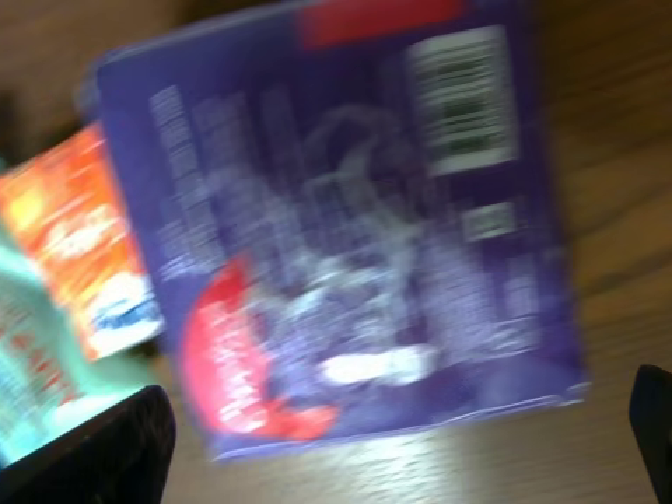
1. Pulling a blind down over this picture from the top, which disappears first: the pale green packet at 27,389 or the orange packet at 55,196?
the orange packet
2. Would it be wrong to say the gripper is to the left of the pale green packet at 27,389 in the wrist camera image?
yes
